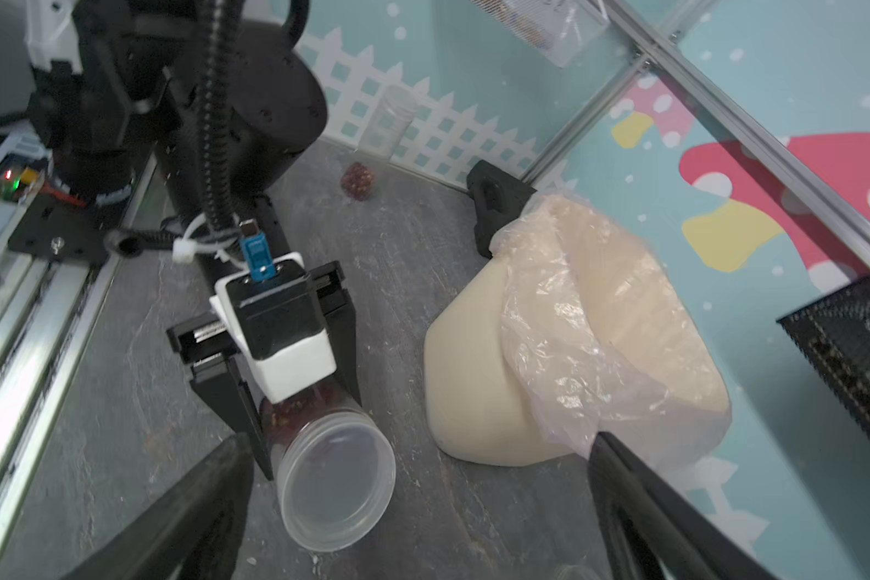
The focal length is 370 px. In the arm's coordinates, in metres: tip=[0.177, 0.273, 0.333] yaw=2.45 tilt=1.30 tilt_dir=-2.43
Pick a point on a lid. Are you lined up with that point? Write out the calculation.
Lid: at (336, 485)
Where the gripper would land, going straight down: (298, 538)
Error right in the image ≈ 0.010 m
Error up in the image ≈ 0.019 m
Image right, in the arm's axes = (cos(yaw), sin(yaw)) = (cos(2.45), sin(2.45)) = (-0.770, 0.638)
Image up, in the arm's axes = (-sin(yaw), cos(yaw)) = (-0.638, -0.770)
Move = error right × image right + error up × image up = 0.010 × (-0.770, 0.638) + 0.019 × (-0.638, -0.770) = (-0.020, -0.008) m
Goal = tip + move = (0.177, 0.273) + (-0.020, -0.008) = (0.157, 0.265) m
Length of the move = √((-0.020)² + (-0.008)²) = 0.022 m
Lined up (within 0.02 m)? 0.022 ≥ 0.02, so no
